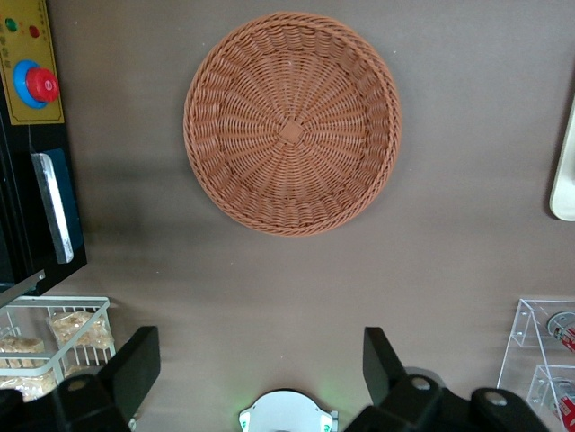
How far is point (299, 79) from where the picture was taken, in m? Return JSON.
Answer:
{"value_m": 0.483}
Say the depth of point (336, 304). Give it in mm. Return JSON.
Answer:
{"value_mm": 611}
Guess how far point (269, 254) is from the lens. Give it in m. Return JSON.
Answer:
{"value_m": 0.586}
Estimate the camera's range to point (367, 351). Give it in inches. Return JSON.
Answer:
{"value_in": 5.5}
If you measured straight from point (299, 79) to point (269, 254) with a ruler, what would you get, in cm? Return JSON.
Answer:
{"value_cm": 27.6}
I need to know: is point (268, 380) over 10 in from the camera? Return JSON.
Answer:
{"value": true}
